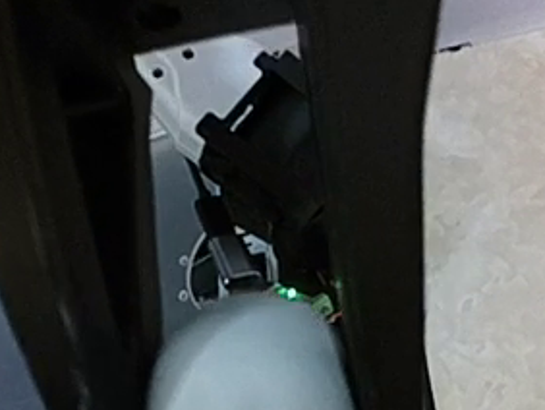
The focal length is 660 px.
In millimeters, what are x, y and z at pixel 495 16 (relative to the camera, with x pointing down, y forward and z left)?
(-167, 536, -190)

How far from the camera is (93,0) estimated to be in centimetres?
9.2

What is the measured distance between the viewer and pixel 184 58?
339 mm

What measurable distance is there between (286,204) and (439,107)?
0.686 ft

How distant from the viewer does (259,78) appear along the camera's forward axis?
1.129 feet

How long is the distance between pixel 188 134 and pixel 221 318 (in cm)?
27.8

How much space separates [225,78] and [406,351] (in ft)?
0.978

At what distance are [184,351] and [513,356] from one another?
1.111 ft

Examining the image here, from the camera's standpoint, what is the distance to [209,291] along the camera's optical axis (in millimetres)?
468

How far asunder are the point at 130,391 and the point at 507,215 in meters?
0.388

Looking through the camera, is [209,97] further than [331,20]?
Yes

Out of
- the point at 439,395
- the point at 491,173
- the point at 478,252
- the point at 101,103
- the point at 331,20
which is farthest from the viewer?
the point at 491,173

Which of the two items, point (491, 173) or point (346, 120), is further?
point (491, 173)

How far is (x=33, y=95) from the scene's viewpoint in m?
0.059

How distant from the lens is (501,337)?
370 millimetres

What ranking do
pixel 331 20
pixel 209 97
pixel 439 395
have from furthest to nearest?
pixel 439 395 > pixel 209 97 > pixel 331 20

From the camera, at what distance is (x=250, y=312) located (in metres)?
0.065

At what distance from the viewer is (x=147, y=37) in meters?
0.115

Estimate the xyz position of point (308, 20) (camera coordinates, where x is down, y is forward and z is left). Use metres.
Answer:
(-0.016, 0.056, -0.003)

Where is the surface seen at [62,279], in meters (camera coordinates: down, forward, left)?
(0.006, 0.058, 0.019)

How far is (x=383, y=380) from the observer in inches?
2.30

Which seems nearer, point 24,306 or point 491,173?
point 24,306
